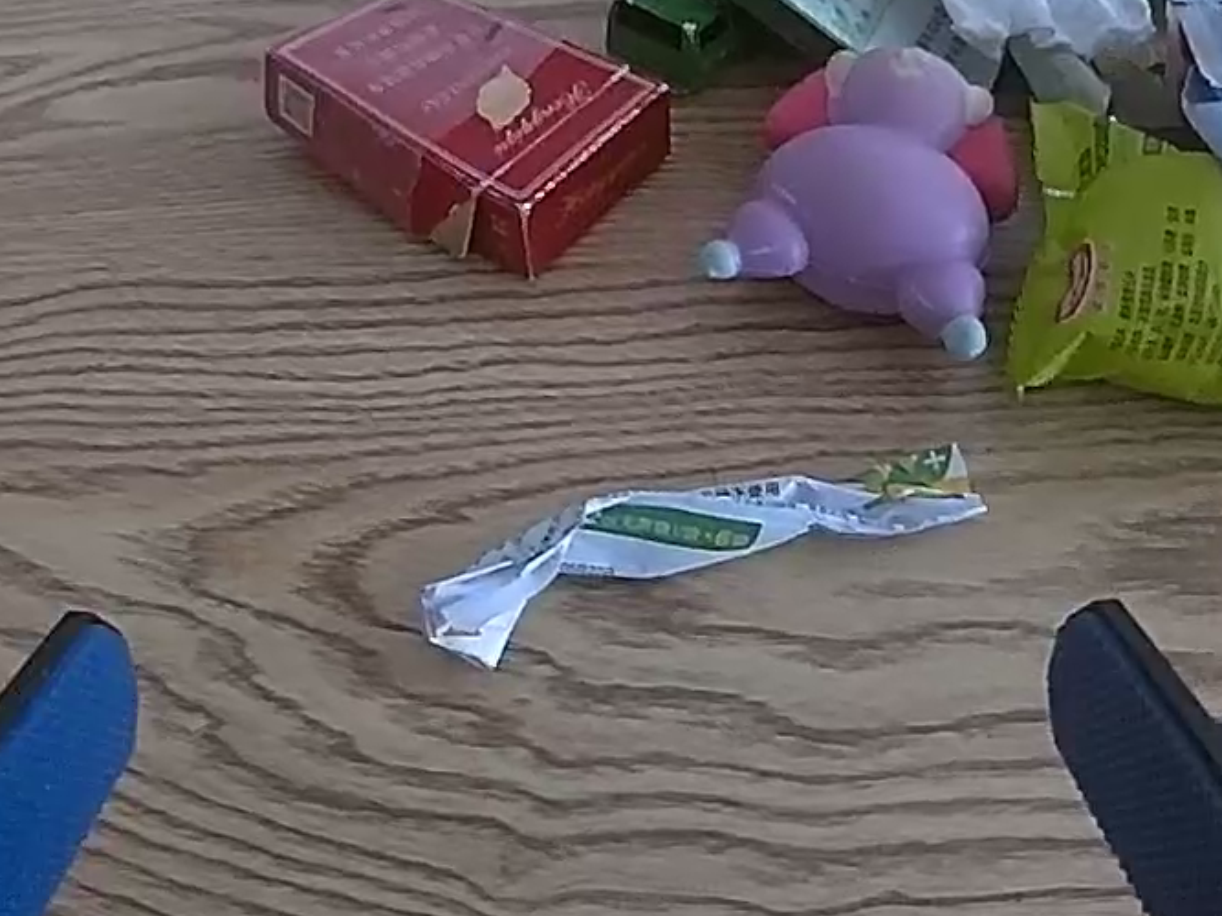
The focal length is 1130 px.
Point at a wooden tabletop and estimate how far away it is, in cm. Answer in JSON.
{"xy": [211, 909], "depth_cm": 17.0}
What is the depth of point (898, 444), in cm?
23.2
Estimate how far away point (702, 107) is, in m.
0.305
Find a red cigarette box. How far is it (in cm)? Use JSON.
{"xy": [468, 130], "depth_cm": 26.4}
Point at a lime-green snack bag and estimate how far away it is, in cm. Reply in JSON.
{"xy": [1164, 305], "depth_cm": 21.1}
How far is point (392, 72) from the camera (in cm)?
27.8
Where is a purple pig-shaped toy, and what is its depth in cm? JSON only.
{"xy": [880, 204], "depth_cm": 23.4}
